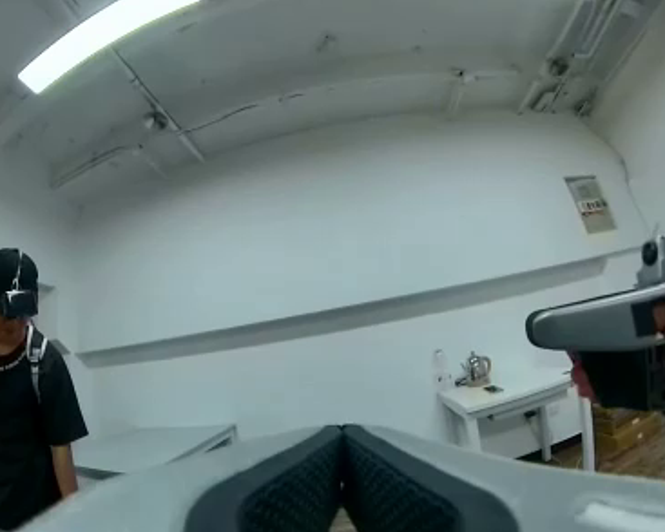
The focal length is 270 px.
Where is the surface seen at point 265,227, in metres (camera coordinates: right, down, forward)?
(-0.535, -0.317, 2.168)

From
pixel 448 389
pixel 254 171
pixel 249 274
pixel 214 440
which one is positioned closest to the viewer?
pixel 214 440

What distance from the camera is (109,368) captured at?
2.142 metres

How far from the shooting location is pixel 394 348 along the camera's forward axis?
193.0cm

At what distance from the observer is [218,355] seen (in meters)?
2.064

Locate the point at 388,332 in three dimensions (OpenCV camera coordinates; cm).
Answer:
(42.0, 49.2, 197.1)

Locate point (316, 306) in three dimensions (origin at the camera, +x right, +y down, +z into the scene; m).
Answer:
(-0.118, 0.291, 1.940)

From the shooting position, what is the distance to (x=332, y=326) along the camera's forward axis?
6.666 ft

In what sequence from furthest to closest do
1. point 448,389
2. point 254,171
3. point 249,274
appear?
1. point 254,171
2. point 249,274
3. point 448,389

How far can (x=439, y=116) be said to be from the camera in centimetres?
233.9

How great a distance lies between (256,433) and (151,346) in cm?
123.3

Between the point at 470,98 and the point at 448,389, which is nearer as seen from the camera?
the point at 448,389

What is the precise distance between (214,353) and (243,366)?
11.02 inches

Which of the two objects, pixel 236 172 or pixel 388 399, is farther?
pixel 236 172

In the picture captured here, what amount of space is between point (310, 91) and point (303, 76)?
0.666ft

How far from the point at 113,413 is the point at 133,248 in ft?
5.285

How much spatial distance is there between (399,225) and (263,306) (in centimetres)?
119.3

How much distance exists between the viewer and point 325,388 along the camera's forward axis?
1.900 metres

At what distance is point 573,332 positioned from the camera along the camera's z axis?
12.3cm

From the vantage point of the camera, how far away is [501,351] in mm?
1824

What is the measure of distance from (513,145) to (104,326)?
13.635 feet

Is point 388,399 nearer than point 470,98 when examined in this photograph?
Yes

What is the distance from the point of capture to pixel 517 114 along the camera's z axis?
7.516 feet
